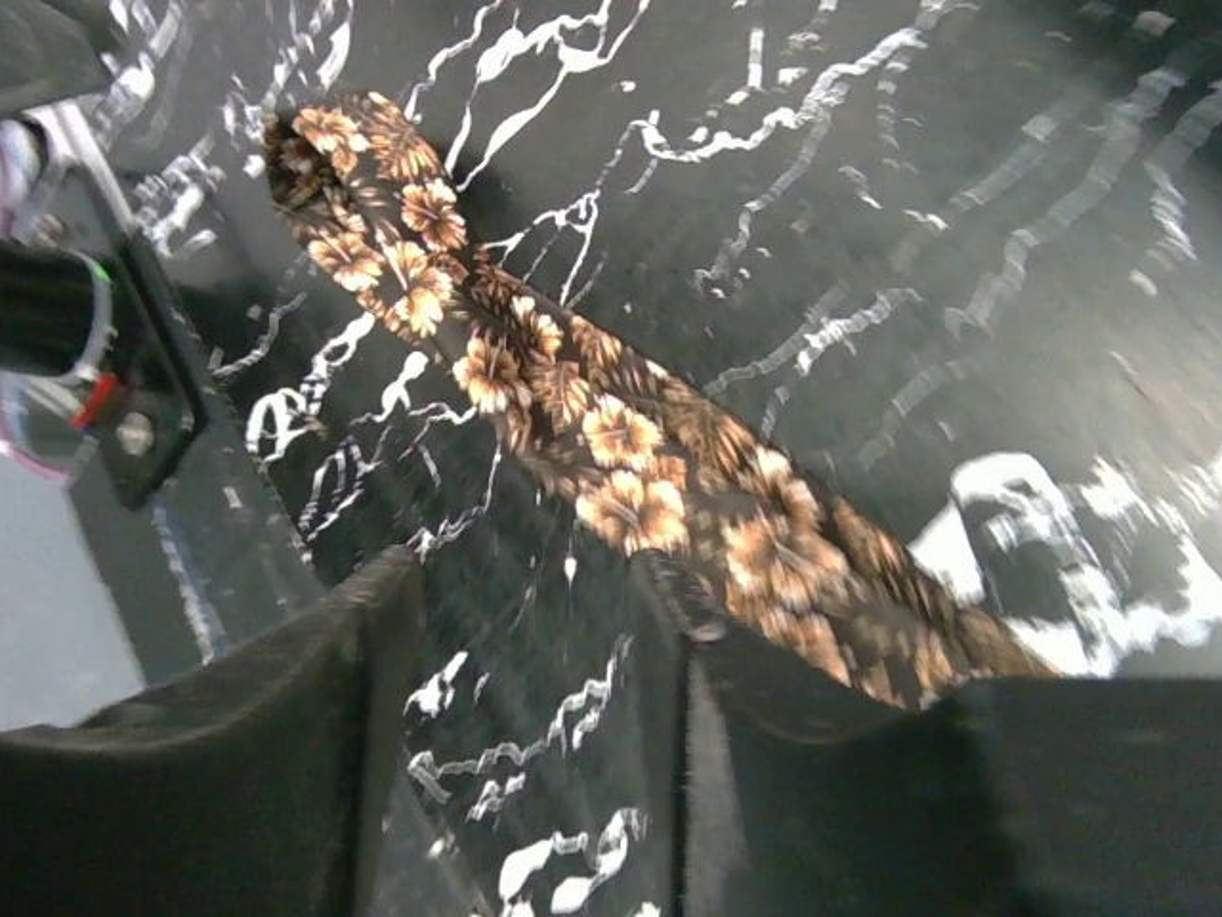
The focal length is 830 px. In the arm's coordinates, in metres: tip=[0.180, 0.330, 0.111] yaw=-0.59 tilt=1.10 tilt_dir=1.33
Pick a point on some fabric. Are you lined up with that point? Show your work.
Fabric: pixel (678, 488)
Spot straight below the gripper: (708, 563)
Gap right in the picture ≈ -0.009 m
Gap up in the picture ≈ 0.021 m
Picture right, in the arm's axes = (cos(yaw), sin(yaw)) = (cos(-0.59), sin(-0.59)) = (0.831, -0.556)
Picture up, in the arm's axes = (-sin(yaw), cos(yaw)) = (0.556, 0.831)
Move = gap right × picture right + gap up × picture up = -0.009 × (0.831, -0.556) + 0.021 × (0.556, 0.831) = (0.004, 0.022) m
Goal = tip + move = (0.180, 0.330) + (0.004, 0.022) = (0.184, 0.352) m
Distance to move = √(0.004² + 0.022²) = 0.022 m
Lined up (within 0.02 m)? 0.022 ≥ 0.02, so no
